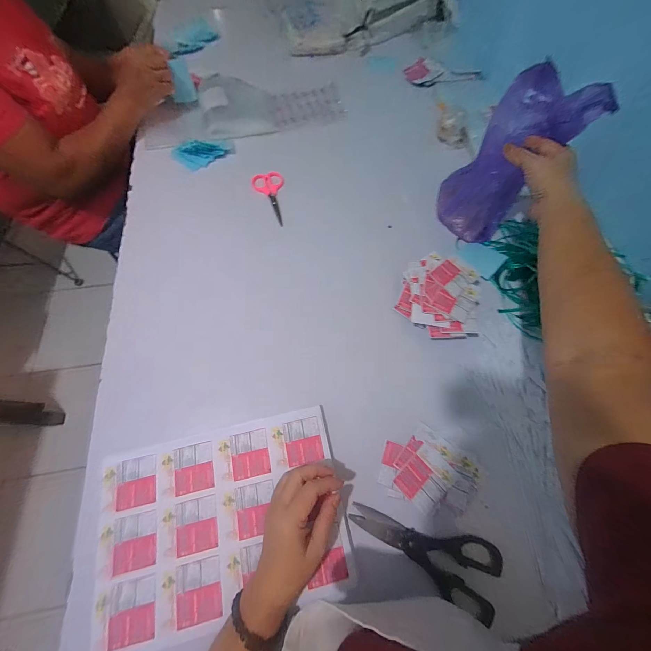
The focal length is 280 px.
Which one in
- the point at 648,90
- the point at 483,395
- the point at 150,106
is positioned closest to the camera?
the point at 483,395

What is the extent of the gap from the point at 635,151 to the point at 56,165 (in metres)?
1.117

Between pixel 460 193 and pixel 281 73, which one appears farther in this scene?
pixel 281 73

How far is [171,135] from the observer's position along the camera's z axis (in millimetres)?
639

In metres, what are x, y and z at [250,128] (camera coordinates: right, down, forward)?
(-0.180, -0.474, 0.661)

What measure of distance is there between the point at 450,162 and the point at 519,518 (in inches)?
28.30

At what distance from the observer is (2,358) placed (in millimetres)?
1310

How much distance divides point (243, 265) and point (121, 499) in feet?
1.988

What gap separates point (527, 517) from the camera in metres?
0.369

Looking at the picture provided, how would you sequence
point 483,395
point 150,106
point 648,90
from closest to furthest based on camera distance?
point 483,395, point 648,90, point 150,106

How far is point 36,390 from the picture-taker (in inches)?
46.22

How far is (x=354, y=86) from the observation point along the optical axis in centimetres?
75.7

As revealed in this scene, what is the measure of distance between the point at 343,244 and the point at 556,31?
65.9cm

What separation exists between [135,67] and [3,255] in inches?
50.76

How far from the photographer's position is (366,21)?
0.811 meters

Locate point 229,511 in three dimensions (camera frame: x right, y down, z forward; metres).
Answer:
(-0.123, 0.238, 0.352)

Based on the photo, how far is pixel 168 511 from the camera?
0.347 meters

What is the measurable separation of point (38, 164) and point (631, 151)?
3.711 feet

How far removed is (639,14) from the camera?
494mm

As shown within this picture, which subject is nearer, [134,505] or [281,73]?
[134,505]

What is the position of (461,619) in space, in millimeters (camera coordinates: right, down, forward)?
(117, 253, 237)

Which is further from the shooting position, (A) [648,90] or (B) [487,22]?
(B) [487,22]

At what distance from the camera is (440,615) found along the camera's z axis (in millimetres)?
240
